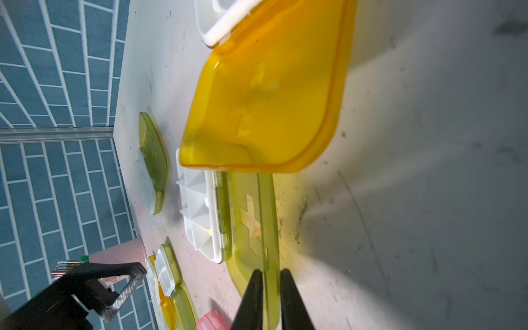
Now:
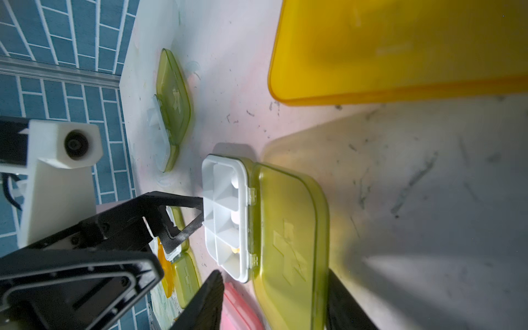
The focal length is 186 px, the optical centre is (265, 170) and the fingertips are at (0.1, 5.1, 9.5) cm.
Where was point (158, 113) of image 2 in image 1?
[143, 164]
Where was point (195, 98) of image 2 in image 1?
[169, 150]
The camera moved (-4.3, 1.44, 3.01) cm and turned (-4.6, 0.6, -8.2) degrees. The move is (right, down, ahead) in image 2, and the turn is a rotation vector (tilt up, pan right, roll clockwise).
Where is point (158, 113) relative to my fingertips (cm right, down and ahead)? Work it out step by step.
In image 1: (143, 164)
Lens distortion: small, but non-square pixels can throw off triangulation
Depth by eye ≈ 26.3 cm
Right of the camera ≈ -15.2 cm
Down from the camera ≈ -7.4 cm
From the fingertips = (right, down, depth) − fingertips = (-15.2, -7.4, 26.3) − (0.1, 5.1, 9.5) = (-15.3, -12.5, 16.8) cm
Is that point where the fingertips would close? no
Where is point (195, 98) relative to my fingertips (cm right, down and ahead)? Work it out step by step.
In image 1: (169, 150)
Lens distortion: small
Without the rotation = (169, 150) rotated by (4.6, -0.6, 8.2) degrees = (170, 121)
Disparity in x = 170 − 195 = -25 px
Pixels from centre = 170 − 265 = -95 px
Depth = (focal length × move right − pixels from centre × move ahead) / disparity = (186 × (-4.3) − (-95) × 3.01) / (-25) = (-799.8 − (-285.95)) / (-25) = -513.85 / (-25) = 20.6 cm
Right of the camera ≈ -7.9 cm
Down from the camera ≈ -7.5 cm
From the fingertips = (right, down, depth) − fingertips = (-7.9, -7.5, 20.6) − (0.1, 5.1, 9.5) = (-8.0, -12.6, 11.1) cm
Is that point where the fingertips would close? no
